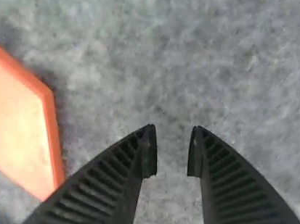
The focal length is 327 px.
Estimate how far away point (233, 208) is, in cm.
8.6
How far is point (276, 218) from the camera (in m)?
0.08
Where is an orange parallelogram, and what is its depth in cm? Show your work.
Location: (12, 110)
Endpoints: (3, 49), (31, 194)
Apparent size = √((31 - 3)² + (194 - 49)²) = 148 px
Physical size ≈ 5.4 cm
Depth = focal length · physical size / apparent size = 327 · 5.4 / 148 = 11.9 cm
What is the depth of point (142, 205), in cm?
13.5
